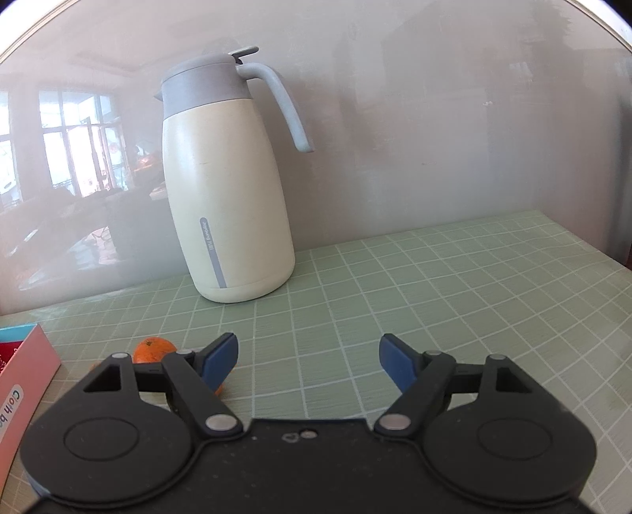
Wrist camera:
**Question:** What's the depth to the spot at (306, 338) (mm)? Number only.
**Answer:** 254

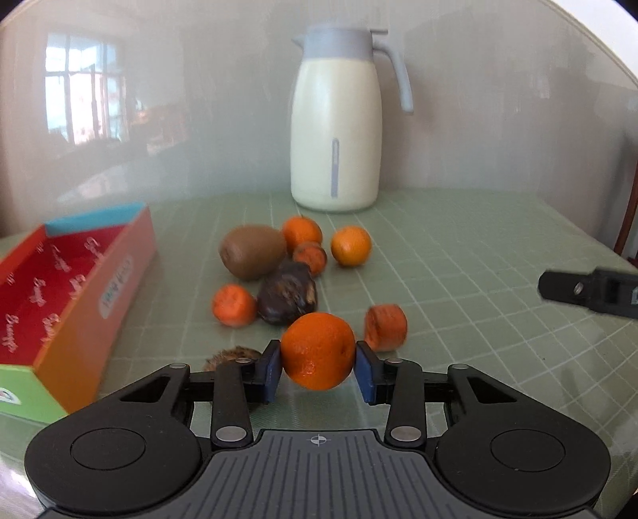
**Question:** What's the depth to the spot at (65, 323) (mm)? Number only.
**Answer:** 126

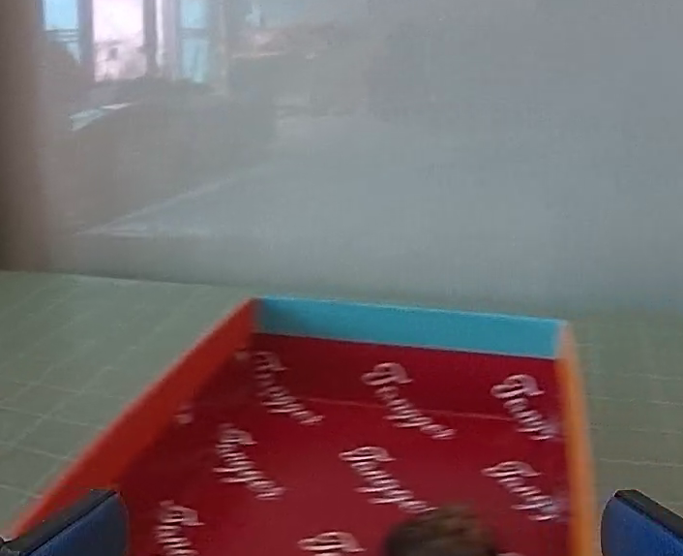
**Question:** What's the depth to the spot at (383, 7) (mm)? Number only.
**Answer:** 542

